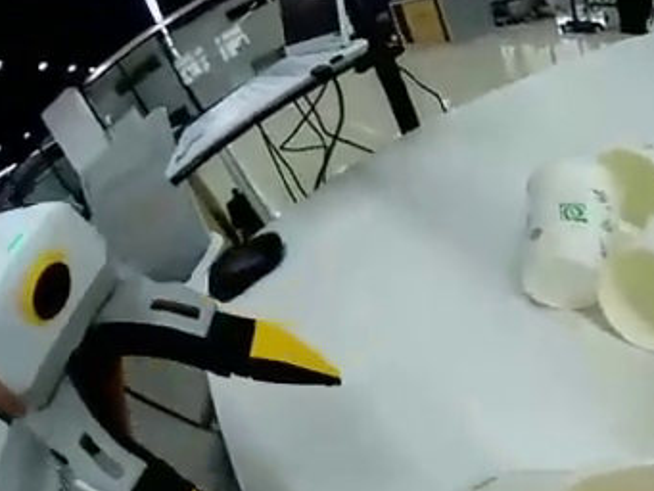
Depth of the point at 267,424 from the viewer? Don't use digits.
Two hundred seventy-nine millimetres.
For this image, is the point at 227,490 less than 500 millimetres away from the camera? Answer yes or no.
Yes.
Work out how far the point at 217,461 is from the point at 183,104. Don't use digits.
Five thousand five hundred fifty-eight millimetres.
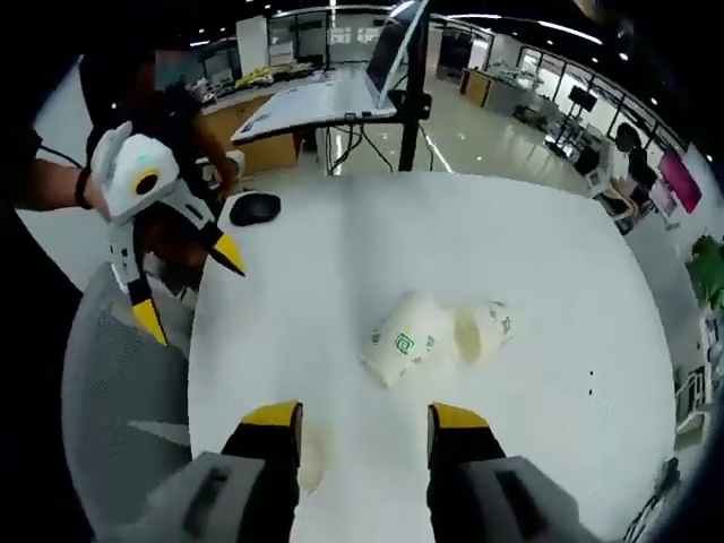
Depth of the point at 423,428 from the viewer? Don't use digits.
Two hundred twenty-eight millimetres.
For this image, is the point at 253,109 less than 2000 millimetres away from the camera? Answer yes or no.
Yes.
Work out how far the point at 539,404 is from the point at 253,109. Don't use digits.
One thousand eight hundred twenty-one millimetres.
